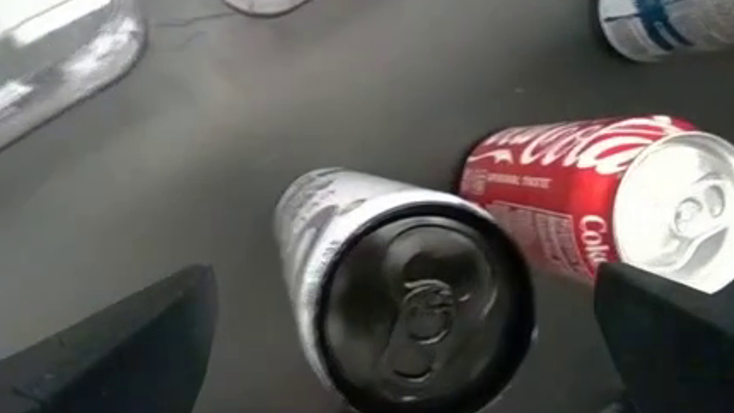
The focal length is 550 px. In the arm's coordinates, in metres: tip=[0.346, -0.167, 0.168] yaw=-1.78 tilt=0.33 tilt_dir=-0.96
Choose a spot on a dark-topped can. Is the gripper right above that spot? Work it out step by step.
Dark-topped can: pixel (403, 299)
Where the gripper would land: (379, 267)
Error right in the image ≈ 0.006 m
Error up in the image ≈ -0.008 m
Image right, in the arm's axes = (cos(yaw), sin(yaw)) = (cos(-1.78), sin(-1.78)) = (-0.208, -0.978)
Image up, in the arm's axes = (-sin(yaw), cos(yaw)) = (0.978, -0.208)
Move = error right × image right + error up × image up = 0.006 × (-0.208, -0.978) + (-0.008) × (0.978, -0.208) = (-0.009, -0.004) m
Target = tip + move = (0.346, -0.167) + (-0.009, -0.004) = (0.337, -0.171) m
Distance to move = √((-0.009)² + (-0.004)²) = 0.010 m
Lined up (within 0.02 m)? 0.010 < 0.02, so yes
